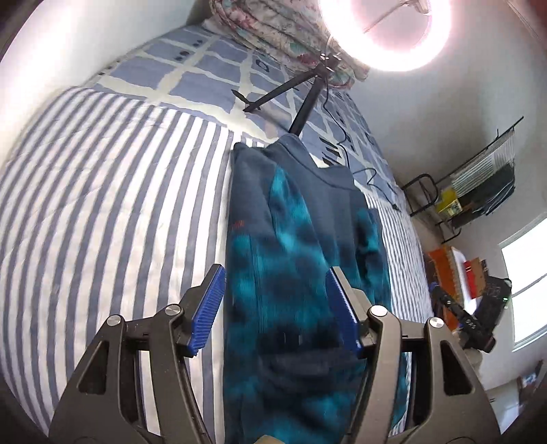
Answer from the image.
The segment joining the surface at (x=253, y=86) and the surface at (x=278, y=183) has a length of 351mm.
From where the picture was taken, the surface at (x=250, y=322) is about 169mm away.
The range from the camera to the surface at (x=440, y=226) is 2662mm.
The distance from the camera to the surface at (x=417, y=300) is 440mm.
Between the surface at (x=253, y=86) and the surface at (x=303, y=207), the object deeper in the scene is the surface at (x=253, y=86).
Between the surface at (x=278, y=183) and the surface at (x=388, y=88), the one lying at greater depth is the surface at (x=388, y=88).
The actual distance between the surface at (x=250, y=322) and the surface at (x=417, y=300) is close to 510mm.
